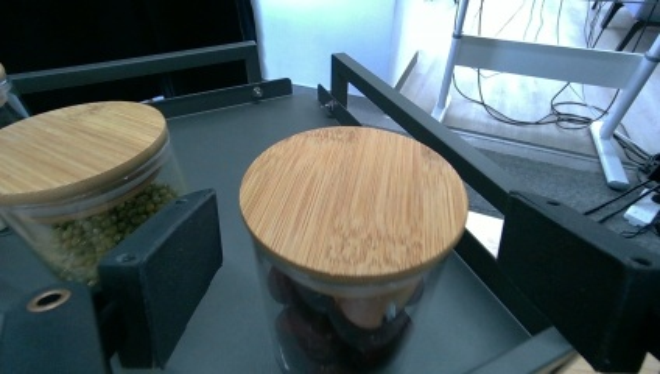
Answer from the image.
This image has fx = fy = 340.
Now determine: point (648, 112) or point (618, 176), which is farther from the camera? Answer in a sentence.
That's point (648, 112).

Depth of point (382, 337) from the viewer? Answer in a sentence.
The camera is 0.099 m from point (382, 337).

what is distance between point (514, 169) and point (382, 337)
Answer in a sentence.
They're about 1.558 m apart.

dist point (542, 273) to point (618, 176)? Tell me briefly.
Close to 1.679 m.

